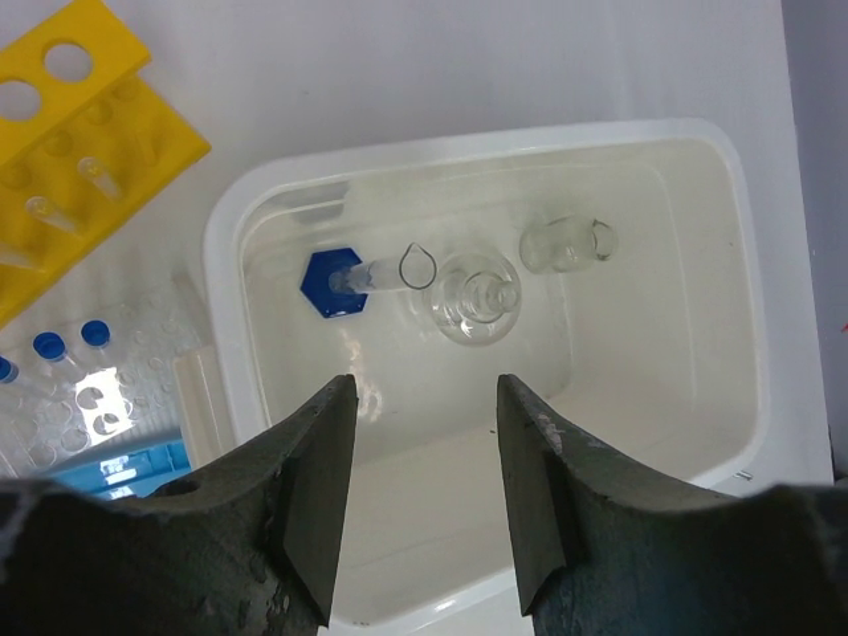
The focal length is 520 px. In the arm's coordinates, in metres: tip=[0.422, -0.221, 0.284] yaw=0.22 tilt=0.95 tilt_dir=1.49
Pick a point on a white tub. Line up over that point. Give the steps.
White tub: pixel (643, 345)
Where the gripper would land: (294, 346)
Offset right in the image ≈ 0.267 m
Offset up in the image ≈ -0.003 m
Image right, in the arm's axes = (cos(yaw), sin(yaw)) = (cos(0.22), sin(0.22)) = (0.976, 0.218)
Image up, in the arm's axes = (-sin(yaw), cos(yaw)) = (-0.218, 0.976)
Move = offset right * image right + offset up * image up = 0.267 * (0.976, 0.218) + (-0.003) * (-0.218, 0.976) = (0.261, 0.055) m
Goal = tip + move = (0.422, -0.221) + (0.261, 0.055) = (0.683, -0.166) m
Length of the move = sqrt(0.261^2 + 0.055^2) = 0.267 m
Lined up to begin with (within 0.02 m)? 0.267 >= 0.02, so no
